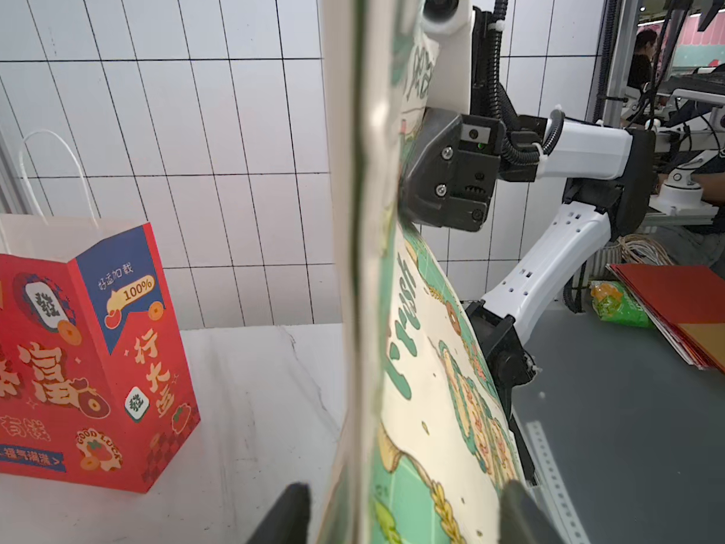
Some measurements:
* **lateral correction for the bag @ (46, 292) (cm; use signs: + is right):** -31
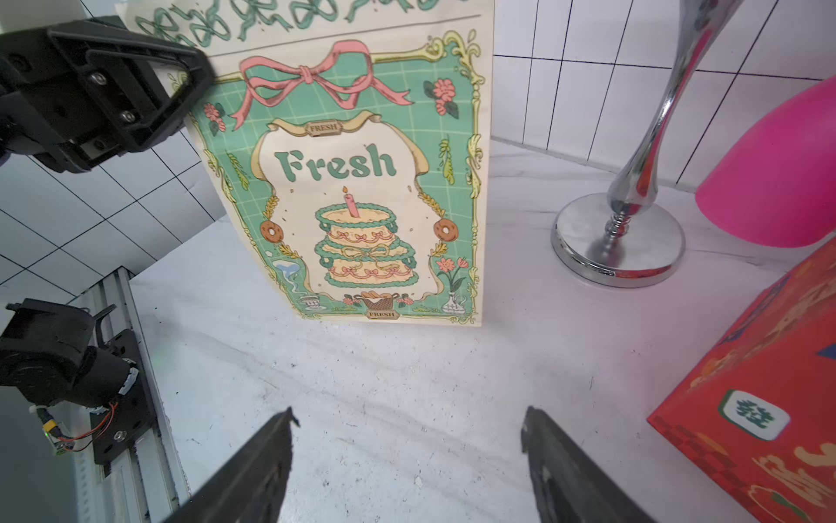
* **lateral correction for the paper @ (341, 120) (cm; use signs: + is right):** -5
